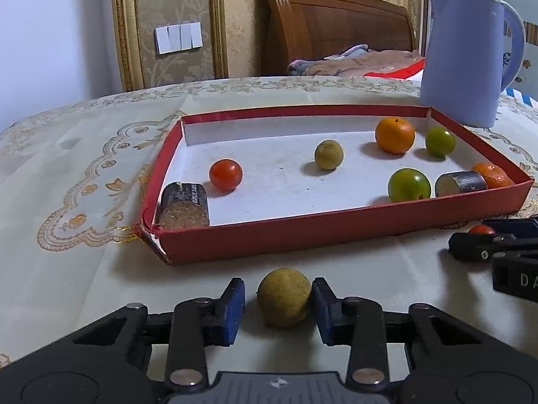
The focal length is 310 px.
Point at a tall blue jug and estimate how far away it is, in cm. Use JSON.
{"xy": [466, 59], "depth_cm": 38.0}
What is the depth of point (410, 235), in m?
0.209
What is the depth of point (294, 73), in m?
1.135
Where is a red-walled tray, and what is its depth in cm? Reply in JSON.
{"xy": [322, 234], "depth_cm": 19.0}
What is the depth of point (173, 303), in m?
0.163
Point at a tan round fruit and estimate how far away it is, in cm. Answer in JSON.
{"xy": [284, 297], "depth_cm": 13.8}
